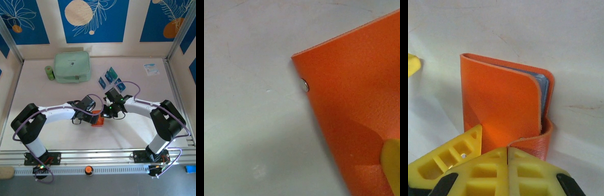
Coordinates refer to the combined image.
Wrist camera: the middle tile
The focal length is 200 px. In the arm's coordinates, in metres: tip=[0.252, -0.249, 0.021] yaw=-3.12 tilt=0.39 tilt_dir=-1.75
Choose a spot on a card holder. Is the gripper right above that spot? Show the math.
Card holder: at (369, 105)
Where the gripper would land: (280, 144)
Error right in the picture ≈ 0.039 m
Error up in the picture ≈ 0.021 m
Picture right, in the arm's axes = (cos(yaw), sin(yaw)) = (cos(-3.12), sin(-3.12)) = (-1.000, -0.022)
Picture up, in the arm's axes = (-sin(yaw), cos(yaw)) = (0.022, -1.000)
Move = error right * picture right + error up * picture up = 0.039 * (-1.000, -0.022) + 0.021 * (0.022, -1.000) = (-0.039, -0.022) m
New position = tip + move = (0.252, -0.249) + (-0.039, -0.022) = (0.213, -0.271) m
Distance to move = sqrt((-0.039)^2 + (-0.022)^2) = 0.045 m
Lined up (within 0.02 m)? 0.045 >= 0.02, so no
